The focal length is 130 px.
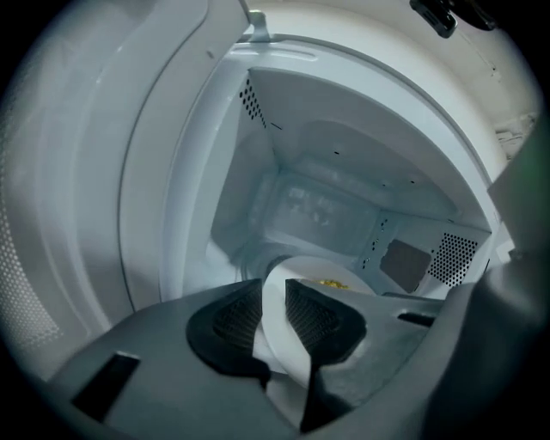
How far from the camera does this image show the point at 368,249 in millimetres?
288

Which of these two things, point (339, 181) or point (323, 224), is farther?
point (323, 224)

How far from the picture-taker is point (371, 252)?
0.271 metres

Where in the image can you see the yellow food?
(329, 282)

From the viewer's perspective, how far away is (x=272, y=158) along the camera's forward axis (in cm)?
21.4

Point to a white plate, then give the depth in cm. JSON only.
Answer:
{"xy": [305, 271], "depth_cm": 13.3}

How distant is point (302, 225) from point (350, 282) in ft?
0.628

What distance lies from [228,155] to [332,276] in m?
0.157

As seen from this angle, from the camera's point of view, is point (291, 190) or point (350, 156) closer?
point (350, 156)

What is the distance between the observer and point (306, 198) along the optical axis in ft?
1.005

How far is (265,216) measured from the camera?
31.8cm

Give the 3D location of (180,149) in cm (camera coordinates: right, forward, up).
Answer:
(-4.2, 4.6, 3.1)

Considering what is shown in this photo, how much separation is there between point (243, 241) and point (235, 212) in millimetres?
65

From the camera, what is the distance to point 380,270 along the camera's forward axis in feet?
0.721

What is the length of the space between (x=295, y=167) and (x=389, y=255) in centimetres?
27.3

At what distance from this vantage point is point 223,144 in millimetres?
65

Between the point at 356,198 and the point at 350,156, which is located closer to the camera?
the point at 350,156

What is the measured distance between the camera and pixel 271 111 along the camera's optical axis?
0.087m

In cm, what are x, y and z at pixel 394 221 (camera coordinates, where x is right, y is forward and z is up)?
(26.8, 23.1, -0.7)
